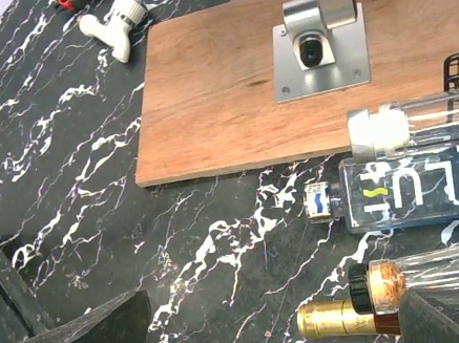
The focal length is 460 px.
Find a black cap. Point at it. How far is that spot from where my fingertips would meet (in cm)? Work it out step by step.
Where the fingertips would meet: at (273, 299), depth ~ 14.9 cm
Black cap: at (357, 275), depth ~ 24.4 cm
Forward = object depth - fingertip depth = 24.4 - 14.9 = 9.5 cm
Right of the fingertips ~ 4.4 cm
Down from the fingertips ~ 0.0 cm
Total distance = sqrt(forward**2 + right**2 + down**2) = sqrt(9.5**2 + 4.4**2 + 0.0**2) = 10.5 cm
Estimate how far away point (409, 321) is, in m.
0.14
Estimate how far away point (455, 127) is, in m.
0.26
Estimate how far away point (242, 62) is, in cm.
51.2
